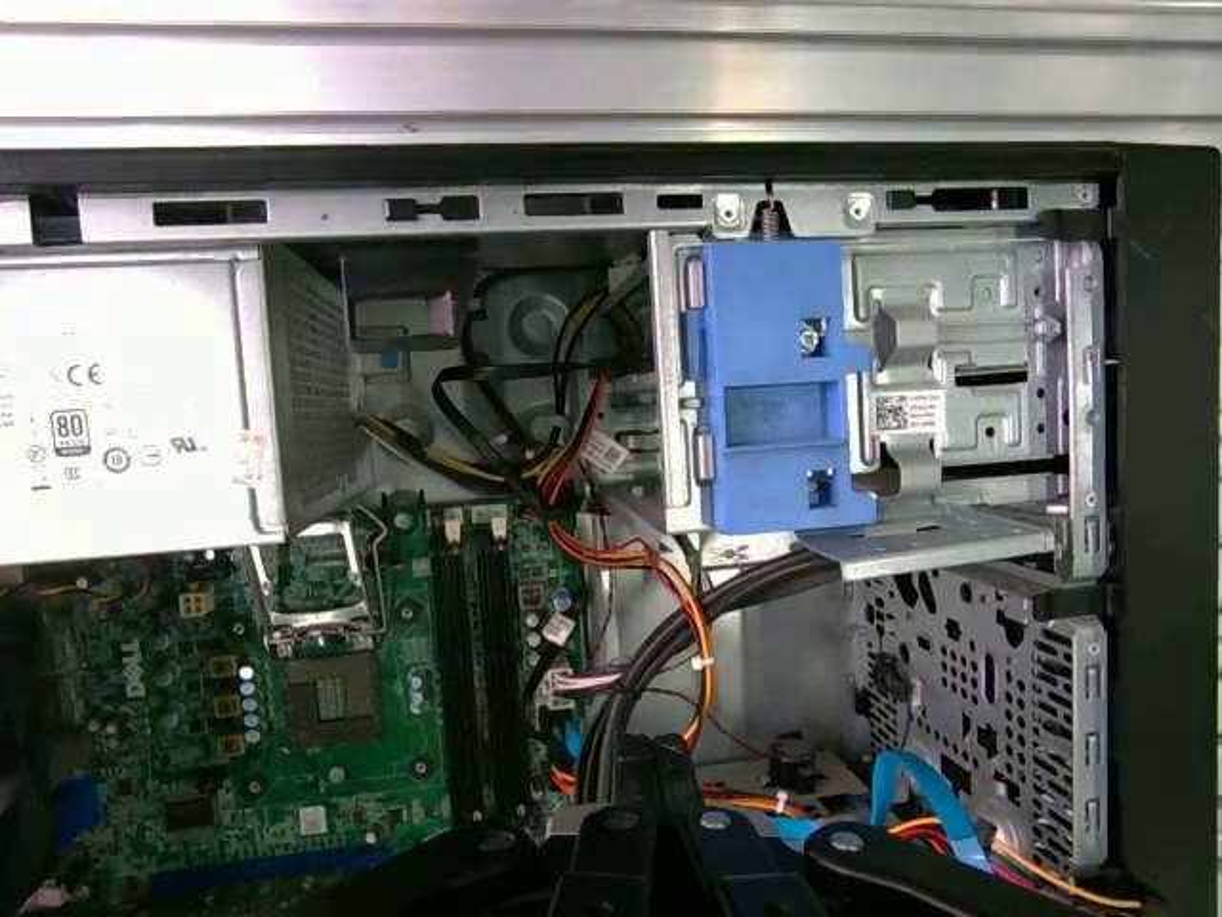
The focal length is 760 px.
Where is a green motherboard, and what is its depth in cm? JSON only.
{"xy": [252, 765], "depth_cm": 34.4}
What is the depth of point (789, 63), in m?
0.204
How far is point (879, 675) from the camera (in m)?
0.370
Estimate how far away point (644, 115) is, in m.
0.199
